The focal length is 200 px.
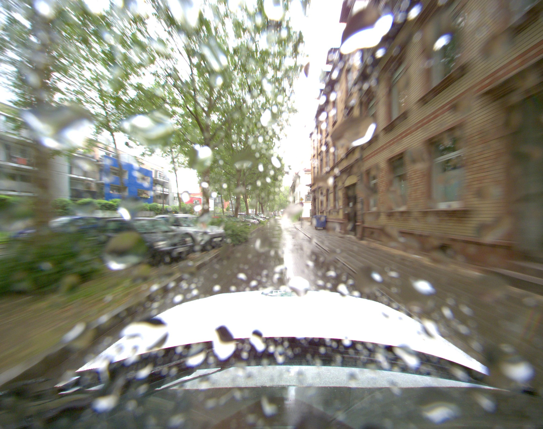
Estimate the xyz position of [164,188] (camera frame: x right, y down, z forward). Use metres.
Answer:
(-25.13, -5.66, 46.23)

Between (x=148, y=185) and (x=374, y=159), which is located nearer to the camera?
(x=374, y=159)

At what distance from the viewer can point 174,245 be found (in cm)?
642

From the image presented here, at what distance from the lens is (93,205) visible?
24.7 meters

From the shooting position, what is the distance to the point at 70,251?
409cm

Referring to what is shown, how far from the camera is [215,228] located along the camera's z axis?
9.15m

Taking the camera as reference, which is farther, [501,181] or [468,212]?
[468,212]

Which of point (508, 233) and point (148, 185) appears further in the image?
point (148, 185)

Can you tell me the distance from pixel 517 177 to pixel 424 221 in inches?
93.7

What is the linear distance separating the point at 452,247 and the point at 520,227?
4.57 ft

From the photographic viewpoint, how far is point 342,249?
8.18m

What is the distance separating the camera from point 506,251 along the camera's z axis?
4.00 meters

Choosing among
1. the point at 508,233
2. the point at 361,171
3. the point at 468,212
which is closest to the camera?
the point at 508,233

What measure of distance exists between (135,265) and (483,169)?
30.4 ft

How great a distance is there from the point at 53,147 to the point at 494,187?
8.99m

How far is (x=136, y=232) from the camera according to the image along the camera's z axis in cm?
632

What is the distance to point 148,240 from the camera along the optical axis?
20.1ft

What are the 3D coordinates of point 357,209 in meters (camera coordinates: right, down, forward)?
(5.22, -0.26, 12.97)

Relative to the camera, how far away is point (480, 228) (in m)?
4.50

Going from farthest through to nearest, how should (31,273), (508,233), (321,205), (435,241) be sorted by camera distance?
(321,205)
(435,241)
(508,233)
(31,273)

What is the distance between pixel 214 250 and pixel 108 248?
3.77 metres

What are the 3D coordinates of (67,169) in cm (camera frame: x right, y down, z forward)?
(-2543, -534, 2490)

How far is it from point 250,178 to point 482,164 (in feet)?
106
